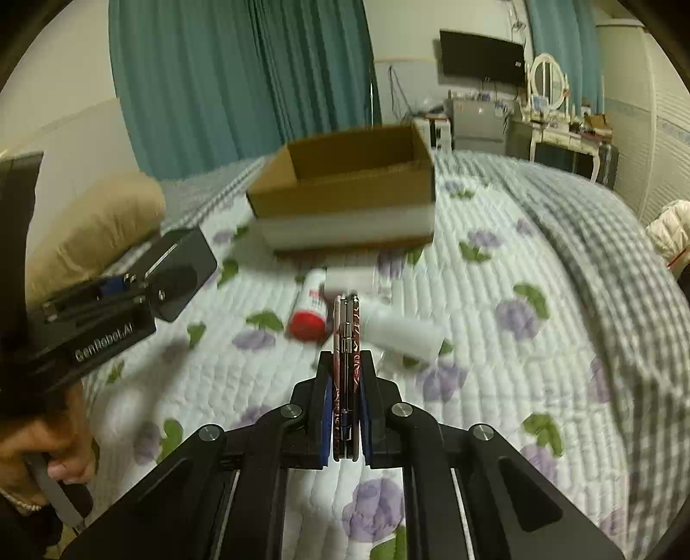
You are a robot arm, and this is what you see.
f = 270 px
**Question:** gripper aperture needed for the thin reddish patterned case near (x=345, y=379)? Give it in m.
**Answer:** 0.010 m

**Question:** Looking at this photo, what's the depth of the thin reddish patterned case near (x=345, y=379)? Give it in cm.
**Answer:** 9.4 cm

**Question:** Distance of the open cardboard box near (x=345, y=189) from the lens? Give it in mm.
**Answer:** 271 mm

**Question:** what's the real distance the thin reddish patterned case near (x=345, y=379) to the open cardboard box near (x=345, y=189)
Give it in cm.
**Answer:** 22.5 cm

